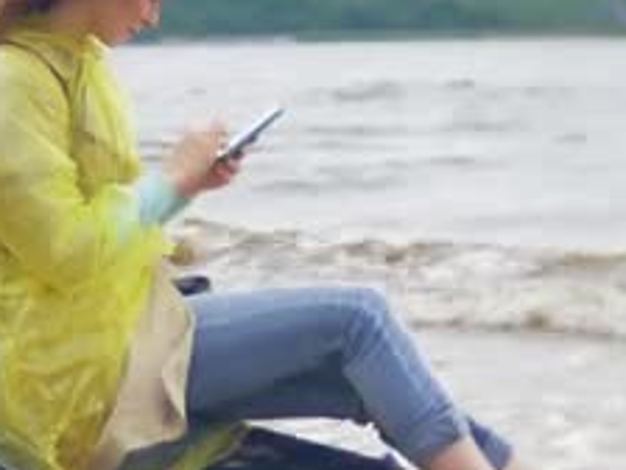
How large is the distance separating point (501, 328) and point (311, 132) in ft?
2.03

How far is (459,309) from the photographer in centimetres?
369

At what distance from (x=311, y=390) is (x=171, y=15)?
77cm

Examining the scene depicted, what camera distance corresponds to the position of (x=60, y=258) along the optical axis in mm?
2781

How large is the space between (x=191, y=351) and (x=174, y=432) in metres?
0.13

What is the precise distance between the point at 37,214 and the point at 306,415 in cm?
61

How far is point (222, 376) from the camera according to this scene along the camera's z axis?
3040 mm

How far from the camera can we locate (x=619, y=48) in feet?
11.8

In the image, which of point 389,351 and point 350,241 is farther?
point 350,241

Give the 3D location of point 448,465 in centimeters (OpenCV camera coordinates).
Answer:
(20, 35, 296)

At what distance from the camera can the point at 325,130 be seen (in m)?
3.46

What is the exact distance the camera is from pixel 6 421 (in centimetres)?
295

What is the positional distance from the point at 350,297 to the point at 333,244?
653 mm

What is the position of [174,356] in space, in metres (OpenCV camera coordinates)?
(-0.21, 0.19, 3.02)

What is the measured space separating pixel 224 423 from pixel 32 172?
586 millimetres

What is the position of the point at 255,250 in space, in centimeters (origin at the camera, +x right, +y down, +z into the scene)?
(-11, 3, 365)

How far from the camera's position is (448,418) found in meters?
2.96

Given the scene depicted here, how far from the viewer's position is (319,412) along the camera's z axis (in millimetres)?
3102

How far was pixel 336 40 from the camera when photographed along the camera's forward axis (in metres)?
3.40

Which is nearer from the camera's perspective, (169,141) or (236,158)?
(236,158)

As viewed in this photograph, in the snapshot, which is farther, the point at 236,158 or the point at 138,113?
the point at 138,113
